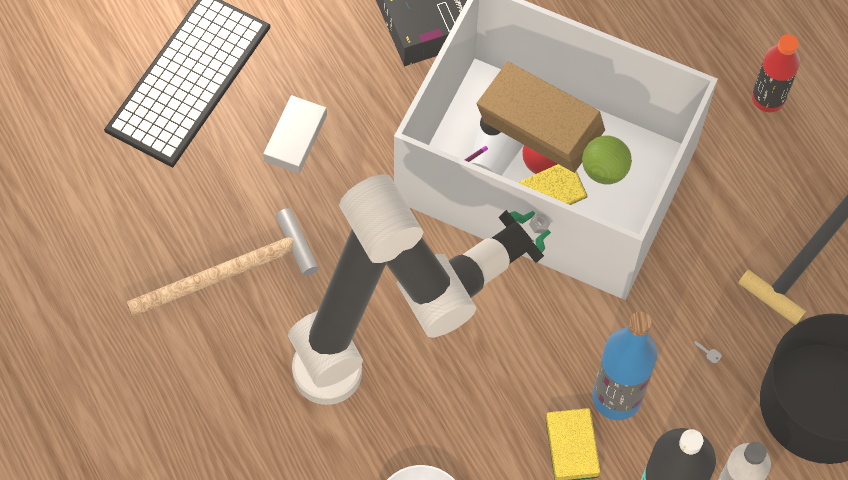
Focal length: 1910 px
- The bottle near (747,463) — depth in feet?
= 8.9
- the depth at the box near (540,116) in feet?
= 9.5
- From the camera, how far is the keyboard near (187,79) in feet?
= 10.2
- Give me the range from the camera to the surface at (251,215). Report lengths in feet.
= 9.9
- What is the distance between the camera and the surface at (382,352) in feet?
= 9.6
